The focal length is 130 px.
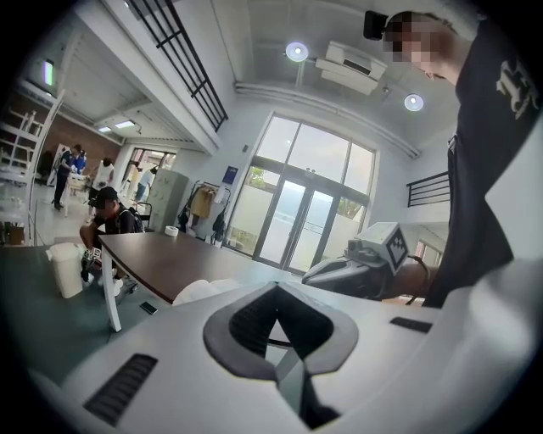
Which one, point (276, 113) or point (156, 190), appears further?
point (276, 113)

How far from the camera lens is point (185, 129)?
6.594 ft

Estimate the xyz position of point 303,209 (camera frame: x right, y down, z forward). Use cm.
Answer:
(77.7, -25.7, 333.7)

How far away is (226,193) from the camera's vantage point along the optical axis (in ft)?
9.667

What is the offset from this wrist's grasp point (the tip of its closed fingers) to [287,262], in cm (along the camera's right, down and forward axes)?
(34.2, 108.6, 317.7)

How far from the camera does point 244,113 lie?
3.227 meters

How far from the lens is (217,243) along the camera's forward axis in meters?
2.784

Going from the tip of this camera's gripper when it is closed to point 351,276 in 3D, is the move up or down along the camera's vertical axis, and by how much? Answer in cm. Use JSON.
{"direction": "down", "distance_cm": 3.3}

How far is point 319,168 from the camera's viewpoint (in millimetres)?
3378

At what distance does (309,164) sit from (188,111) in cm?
315.8

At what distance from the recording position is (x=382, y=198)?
2956 mm

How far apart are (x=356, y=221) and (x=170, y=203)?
5.085 metres

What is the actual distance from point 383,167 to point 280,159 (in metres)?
3.115

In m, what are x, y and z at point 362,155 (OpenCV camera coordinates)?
(2.832, -2.050, 3.369)

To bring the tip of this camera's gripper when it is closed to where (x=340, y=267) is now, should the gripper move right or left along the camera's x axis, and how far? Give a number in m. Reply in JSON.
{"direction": "right", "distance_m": 0.112}

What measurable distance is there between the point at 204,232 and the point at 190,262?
2590 mm

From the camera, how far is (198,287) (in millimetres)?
418

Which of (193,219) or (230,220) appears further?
(230,220)

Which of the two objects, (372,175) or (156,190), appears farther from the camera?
(372,175)

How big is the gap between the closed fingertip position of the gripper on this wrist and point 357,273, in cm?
13.3

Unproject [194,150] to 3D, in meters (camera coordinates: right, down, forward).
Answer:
(-2.378, -2.079, 3.220)

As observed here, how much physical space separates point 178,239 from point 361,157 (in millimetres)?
4813

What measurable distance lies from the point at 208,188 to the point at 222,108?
7.895 ft

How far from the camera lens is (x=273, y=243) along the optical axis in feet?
10.939

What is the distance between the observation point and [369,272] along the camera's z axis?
0.162 m
